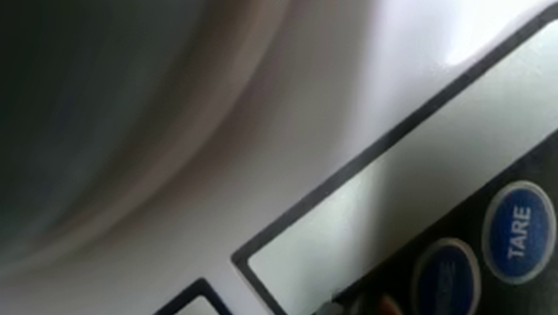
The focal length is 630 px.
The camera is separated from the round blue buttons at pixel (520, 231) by 9.3cm.
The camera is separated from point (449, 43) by 9.3cm.
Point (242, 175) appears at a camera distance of 10.3cm.
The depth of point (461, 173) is 9.4cm.
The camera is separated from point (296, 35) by 9.9cm.
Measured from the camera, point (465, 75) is 9.3cm away.
